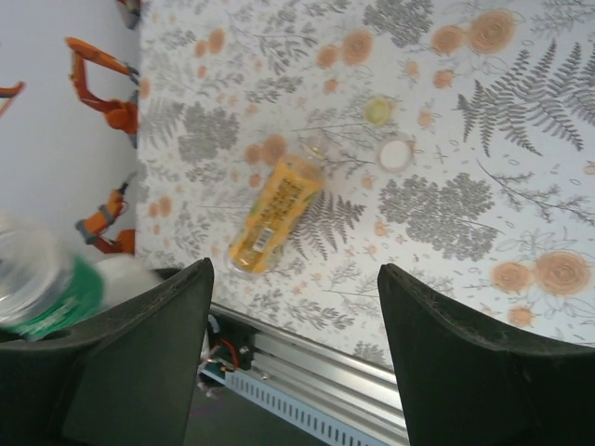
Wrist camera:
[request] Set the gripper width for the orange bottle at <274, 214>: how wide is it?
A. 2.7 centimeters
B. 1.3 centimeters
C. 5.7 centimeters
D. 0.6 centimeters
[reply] C.
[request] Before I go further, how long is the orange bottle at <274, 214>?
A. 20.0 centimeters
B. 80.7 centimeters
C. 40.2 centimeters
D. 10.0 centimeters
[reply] A.
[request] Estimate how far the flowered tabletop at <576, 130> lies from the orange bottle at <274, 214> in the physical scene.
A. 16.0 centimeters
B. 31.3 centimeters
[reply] B.
